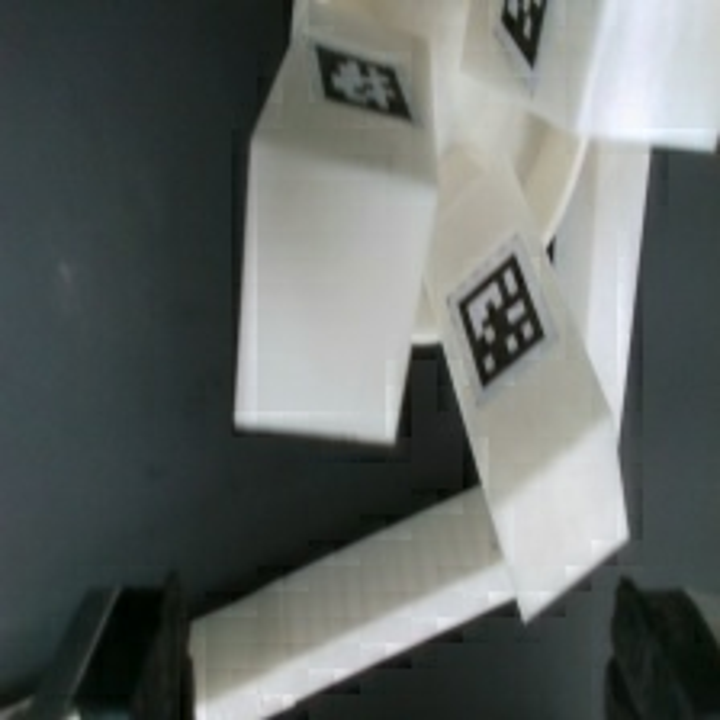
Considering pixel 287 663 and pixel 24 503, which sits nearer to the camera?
pixel 24 503

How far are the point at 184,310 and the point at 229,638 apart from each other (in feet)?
0.363

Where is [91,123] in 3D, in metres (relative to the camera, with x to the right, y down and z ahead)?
(-0.096, -0.045, 0.178)

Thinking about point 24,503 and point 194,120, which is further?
point 24,503

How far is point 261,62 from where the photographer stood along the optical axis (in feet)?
0.592

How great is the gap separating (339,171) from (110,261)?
0.144 metres

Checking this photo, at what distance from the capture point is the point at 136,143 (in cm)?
18.3

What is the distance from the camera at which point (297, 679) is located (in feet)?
0.877

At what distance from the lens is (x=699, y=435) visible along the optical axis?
0.996 feet

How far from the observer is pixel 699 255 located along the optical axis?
0.250 m

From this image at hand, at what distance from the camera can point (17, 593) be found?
0.830 feet

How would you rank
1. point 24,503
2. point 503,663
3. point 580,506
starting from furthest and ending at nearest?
point 503,663 > point 24,503 > point 580,506

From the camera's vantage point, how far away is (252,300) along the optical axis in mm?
96

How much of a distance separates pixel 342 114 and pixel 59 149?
0.129m

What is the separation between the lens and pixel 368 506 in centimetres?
27.5

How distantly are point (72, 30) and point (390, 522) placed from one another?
19.5 centimetres

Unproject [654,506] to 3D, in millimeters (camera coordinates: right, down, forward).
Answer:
(182, 54, 321)
